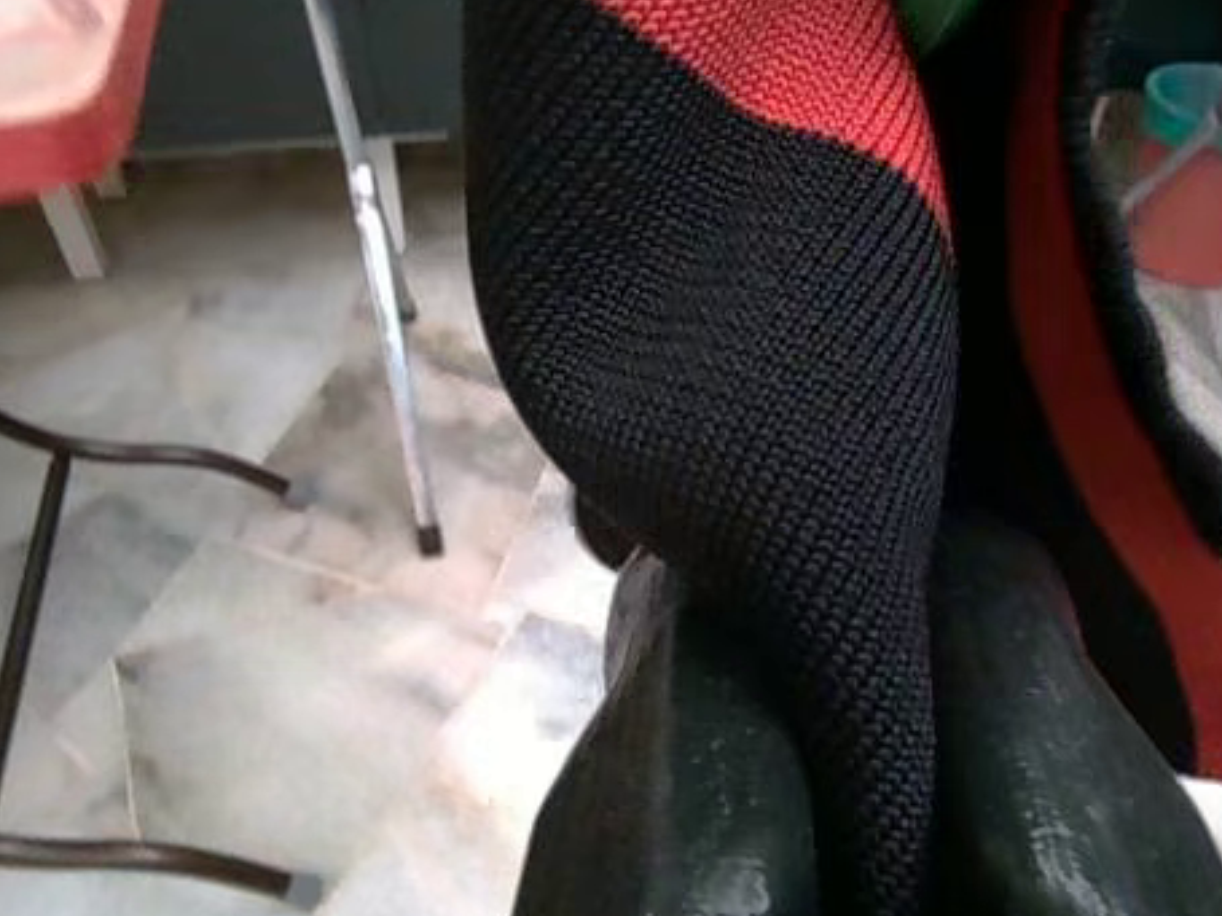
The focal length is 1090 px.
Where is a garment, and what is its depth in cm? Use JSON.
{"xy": [804, 280], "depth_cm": 6.6}
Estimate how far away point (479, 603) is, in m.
1.011
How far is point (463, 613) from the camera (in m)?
1.001
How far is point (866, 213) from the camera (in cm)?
6.8
